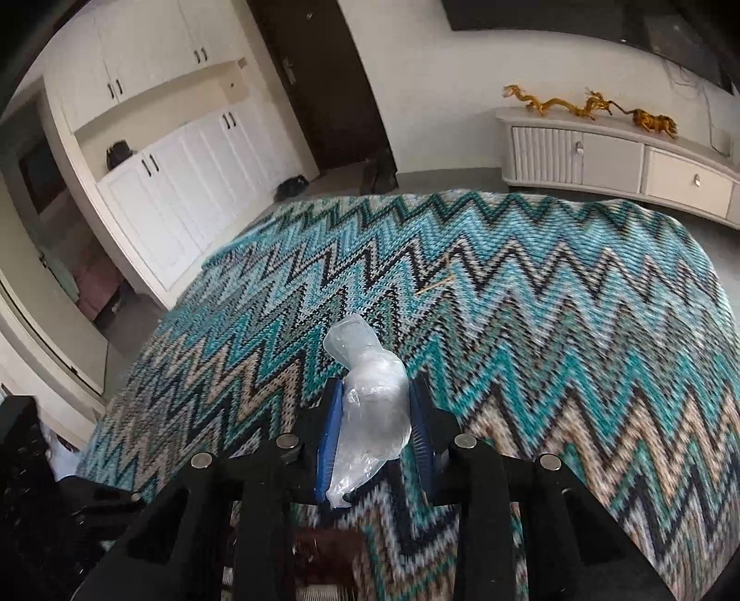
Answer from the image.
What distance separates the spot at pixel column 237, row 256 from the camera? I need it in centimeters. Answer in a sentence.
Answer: From the viewpoint of this photo, the spot at pixel column 237, row 256 is 34.7 cm away.
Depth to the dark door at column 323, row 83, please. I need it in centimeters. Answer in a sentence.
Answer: The picture puts the dark door at column 323, row 83 at a depth of 163.5 cm.
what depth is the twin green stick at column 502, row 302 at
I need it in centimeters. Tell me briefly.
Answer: I can't see the twin green stick here.
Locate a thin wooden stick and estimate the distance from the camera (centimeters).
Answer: column 434, row 285, 20.3 cm
